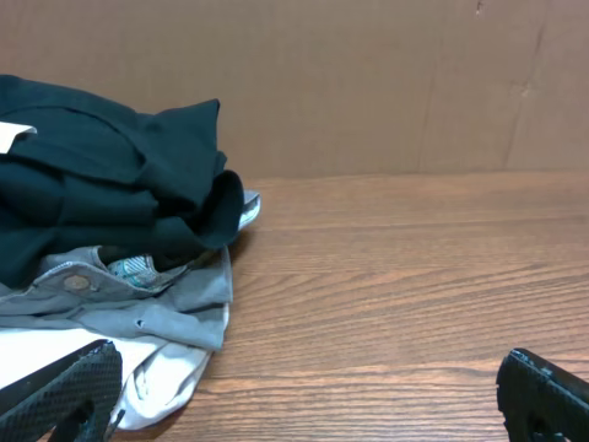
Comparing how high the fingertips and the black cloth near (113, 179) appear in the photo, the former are lower.
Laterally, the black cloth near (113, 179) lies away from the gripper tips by 5.0 inches to the left.
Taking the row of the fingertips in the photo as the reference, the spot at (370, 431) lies below it.
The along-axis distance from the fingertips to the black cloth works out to 6.7 inches.
